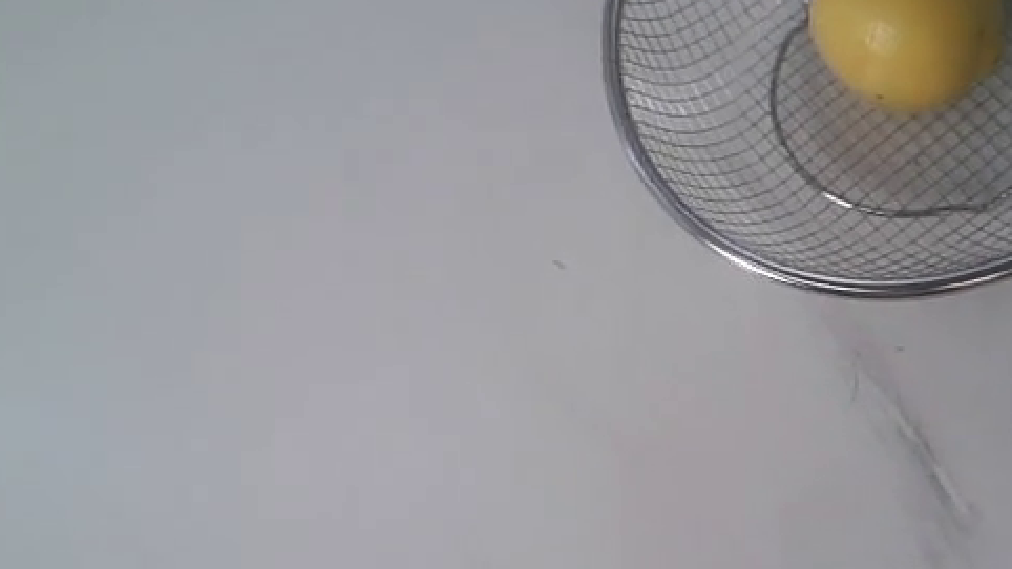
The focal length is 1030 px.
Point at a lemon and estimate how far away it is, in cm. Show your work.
Location: (908, 24)
Edges: (809, 30), (1002, 30)
Apparent span = 1002 - 809 = 193 px
Actual span ≈ 6.4 cm
Depth = focal length * actual span / apparent span = 1030 * 6.4 / 193 = 34.2 cm
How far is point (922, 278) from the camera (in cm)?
31.6
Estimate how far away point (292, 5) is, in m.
0.480
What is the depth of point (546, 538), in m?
0.391
